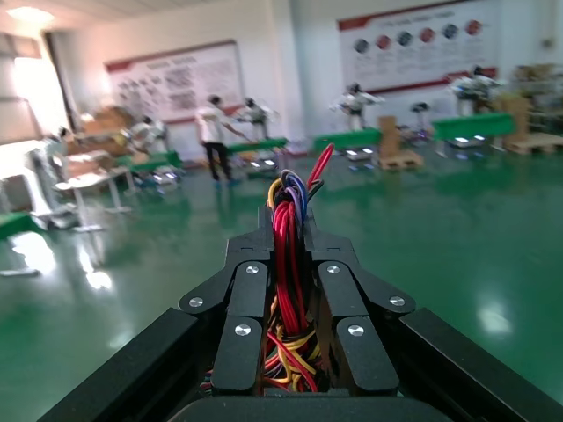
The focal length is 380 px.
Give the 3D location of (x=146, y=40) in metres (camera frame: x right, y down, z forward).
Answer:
(-2.687, -3.383, 7.483)

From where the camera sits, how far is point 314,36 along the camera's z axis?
7265mm

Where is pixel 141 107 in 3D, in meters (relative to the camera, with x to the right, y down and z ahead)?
(-2.961, -2.178, 7.937)

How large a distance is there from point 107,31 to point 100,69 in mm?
768

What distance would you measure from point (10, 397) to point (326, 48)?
7077 millimetres

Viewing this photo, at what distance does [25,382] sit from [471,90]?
7190mm

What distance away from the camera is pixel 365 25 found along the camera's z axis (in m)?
7.154

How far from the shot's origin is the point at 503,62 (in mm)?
7153

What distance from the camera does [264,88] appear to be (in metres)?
7.636

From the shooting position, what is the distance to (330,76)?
7.465 metres

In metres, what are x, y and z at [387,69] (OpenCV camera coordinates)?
(1.991, -2.667, 7.372)

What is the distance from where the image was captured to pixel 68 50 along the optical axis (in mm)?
7628

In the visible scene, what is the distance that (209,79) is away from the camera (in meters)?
7.675

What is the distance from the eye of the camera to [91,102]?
26.024 ft

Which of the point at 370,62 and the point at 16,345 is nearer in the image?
the point at 16,345

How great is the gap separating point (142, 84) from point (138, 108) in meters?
0.497

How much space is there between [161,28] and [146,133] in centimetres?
206.3

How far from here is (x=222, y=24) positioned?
729.2 cm

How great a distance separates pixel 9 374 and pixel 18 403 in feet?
1.144
